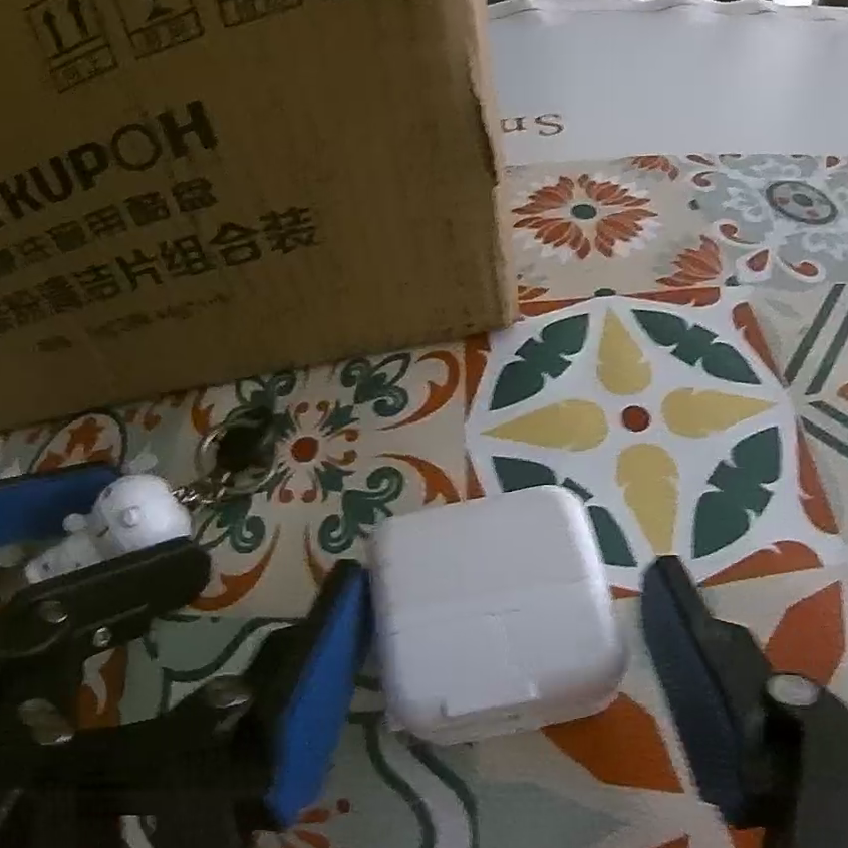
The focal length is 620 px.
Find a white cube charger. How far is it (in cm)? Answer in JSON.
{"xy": [493, 602], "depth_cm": 10.5}
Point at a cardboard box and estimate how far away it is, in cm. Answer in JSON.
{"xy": [186, 136], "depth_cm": 11.5}
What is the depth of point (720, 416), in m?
0.160
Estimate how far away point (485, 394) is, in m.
0.172
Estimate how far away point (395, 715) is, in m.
0.096
